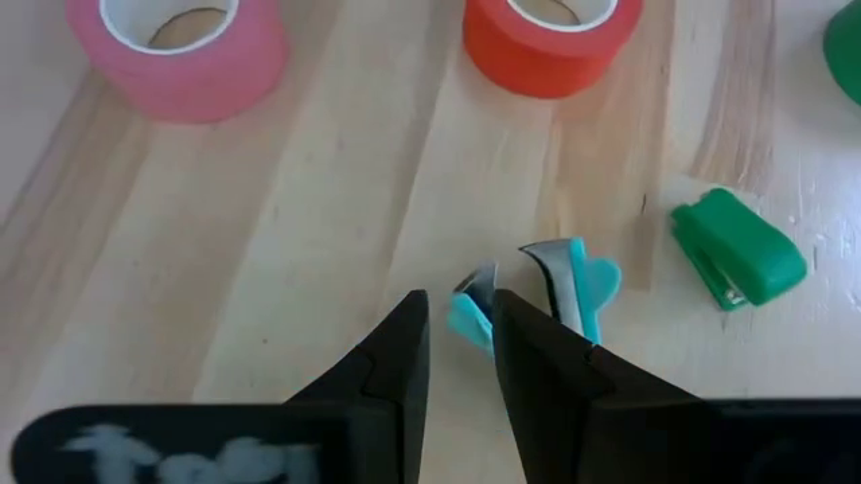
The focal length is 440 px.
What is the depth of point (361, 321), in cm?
13.2
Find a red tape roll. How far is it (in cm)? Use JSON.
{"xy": [552, 39], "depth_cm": 14.0}
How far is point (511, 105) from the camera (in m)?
0.158
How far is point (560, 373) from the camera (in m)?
0.067
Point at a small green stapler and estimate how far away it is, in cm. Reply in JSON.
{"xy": [739, 248], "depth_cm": 13.3}
